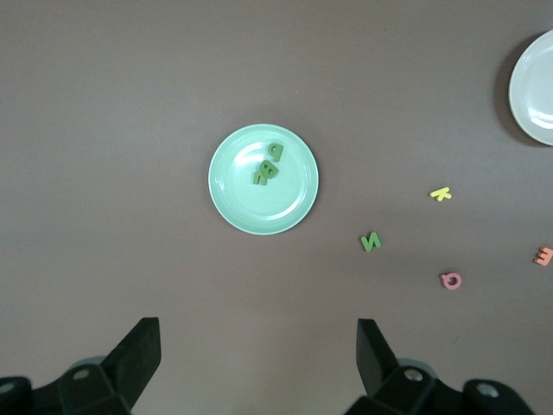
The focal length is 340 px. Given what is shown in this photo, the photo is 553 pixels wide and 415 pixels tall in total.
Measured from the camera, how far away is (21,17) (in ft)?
2.00

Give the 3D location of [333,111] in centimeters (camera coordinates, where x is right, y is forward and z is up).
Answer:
(10.0, 61.1, 18.1)

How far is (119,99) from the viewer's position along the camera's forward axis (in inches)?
24.54

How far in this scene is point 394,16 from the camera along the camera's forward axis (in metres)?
0.58

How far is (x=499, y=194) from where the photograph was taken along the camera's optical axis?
61.7 cm

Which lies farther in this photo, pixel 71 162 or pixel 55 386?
pixel 71 162

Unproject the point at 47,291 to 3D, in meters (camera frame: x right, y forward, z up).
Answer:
(-0.473, 0.679, -0.165)

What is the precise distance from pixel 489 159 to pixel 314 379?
1.786 feet

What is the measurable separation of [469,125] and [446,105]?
0.06 meters

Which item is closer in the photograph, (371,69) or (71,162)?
(371,69)

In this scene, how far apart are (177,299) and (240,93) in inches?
16.47

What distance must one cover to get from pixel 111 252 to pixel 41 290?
171 mm

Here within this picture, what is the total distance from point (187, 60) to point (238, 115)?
5.36 inches

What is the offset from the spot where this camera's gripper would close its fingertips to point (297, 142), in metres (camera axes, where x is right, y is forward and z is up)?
(0.043, 0.436, 0.186)

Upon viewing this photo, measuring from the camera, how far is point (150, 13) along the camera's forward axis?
601 mm

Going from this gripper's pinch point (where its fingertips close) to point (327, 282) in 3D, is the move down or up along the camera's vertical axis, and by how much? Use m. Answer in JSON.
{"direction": "down", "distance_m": 0.076}

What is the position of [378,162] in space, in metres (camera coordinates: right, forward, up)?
(0.183, 0.619, 0.089)

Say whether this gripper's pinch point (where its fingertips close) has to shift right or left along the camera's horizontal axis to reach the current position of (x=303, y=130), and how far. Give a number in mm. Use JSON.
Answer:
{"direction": "right", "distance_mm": 55}

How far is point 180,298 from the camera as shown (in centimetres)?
67.0

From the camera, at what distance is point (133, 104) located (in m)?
0.62

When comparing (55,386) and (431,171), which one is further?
(431,171)

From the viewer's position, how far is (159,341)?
0.15 metres

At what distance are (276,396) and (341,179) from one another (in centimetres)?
46.4

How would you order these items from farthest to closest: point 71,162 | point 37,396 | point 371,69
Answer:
1. point 71,162
2. point 371,69
3. point 37,396

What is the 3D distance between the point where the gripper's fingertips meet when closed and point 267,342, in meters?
0.55

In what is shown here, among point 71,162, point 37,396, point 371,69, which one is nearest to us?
point 37,396

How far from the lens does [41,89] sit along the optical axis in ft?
2.06
